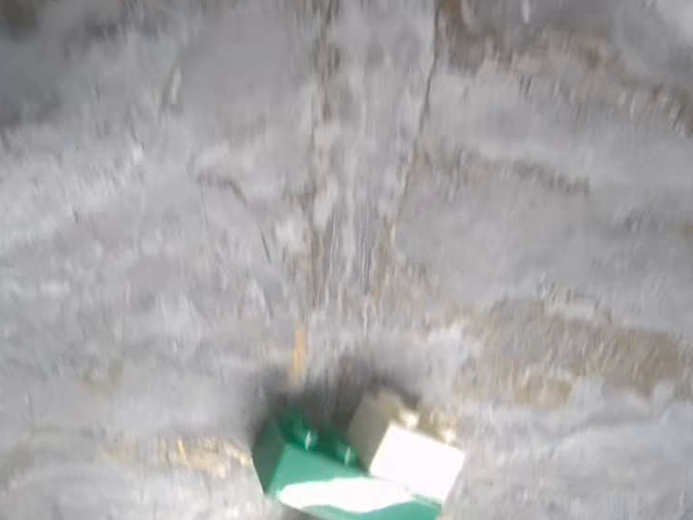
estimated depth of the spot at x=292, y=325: 24.2 centimetres
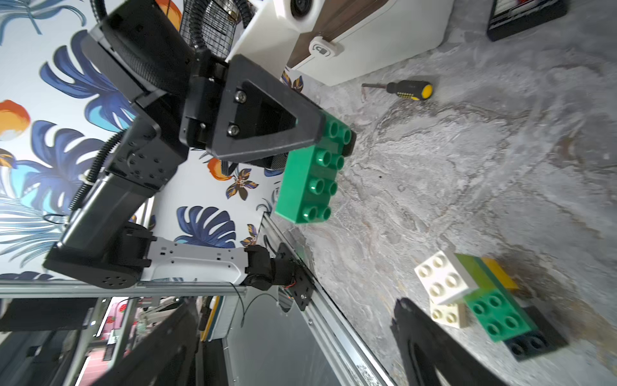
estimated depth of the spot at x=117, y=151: 24.1 centimetres
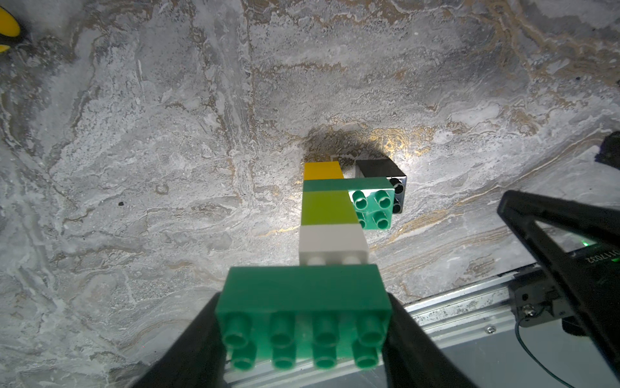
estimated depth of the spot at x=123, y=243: 24.3 centimetres
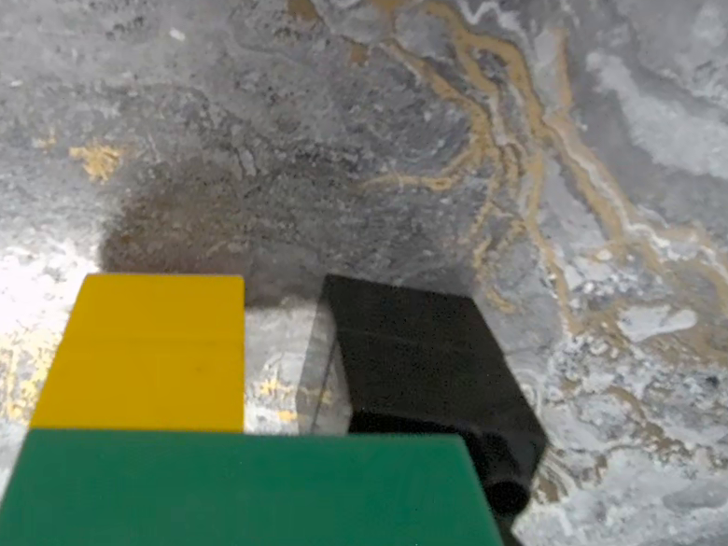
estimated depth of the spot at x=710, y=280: 14.5 centimetres
